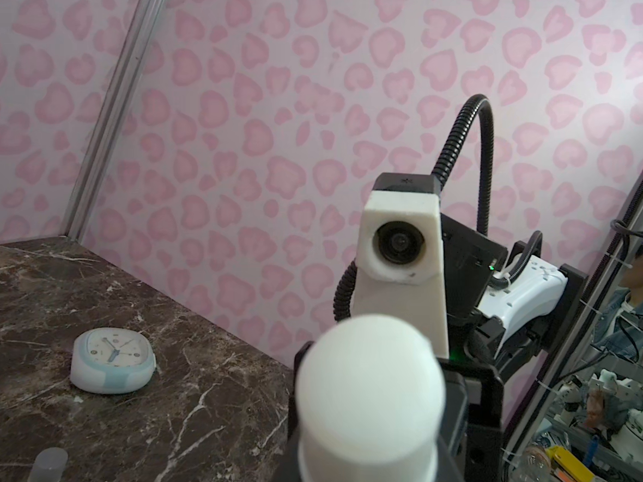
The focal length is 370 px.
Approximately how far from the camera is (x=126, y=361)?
0.53m

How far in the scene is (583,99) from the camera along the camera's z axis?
0.63 meters

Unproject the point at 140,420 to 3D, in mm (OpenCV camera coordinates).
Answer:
(-225, 213, 502)

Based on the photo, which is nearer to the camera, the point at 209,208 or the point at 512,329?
the point at 512,329

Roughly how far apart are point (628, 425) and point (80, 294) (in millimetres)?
1459

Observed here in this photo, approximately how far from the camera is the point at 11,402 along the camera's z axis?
1.505ft

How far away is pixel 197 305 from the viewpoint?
2.788ft

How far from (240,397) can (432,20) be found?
2.377 feet

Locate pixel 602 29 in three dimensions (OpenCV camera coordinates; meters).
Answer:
(0.519, -0.364, 0.607)

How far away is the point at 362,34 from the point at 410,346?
765 millimetres

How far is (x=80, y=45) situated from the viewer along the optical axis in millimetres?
708

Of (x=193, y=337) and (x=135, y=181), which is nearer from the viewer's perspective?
(x=193, y=337)

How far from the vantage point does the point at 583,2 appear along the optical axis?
2.007 ft

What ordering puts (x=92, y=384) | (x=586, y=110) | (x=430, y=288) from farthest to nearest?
(x=586, y=110), (x=92, y=384), (x=430, y=288)

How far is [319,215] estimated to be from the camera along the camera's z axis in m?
0.77

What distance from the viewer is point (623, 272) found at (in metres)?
0.61

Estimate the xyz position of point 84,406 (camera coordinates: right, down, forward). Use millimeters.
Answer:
(-285, 188, 490)

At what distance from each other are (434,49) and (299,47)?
0.880ft

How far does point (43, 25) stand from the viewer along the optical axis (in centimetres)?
64.1

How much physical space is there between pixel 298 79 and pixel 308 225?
0.915 feet

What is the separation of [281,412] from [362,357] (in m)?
0.61

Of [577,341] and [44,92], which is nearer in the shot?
[577,341]

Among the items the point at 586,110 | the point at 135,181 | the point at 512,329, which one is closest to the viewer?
the point at 512,329
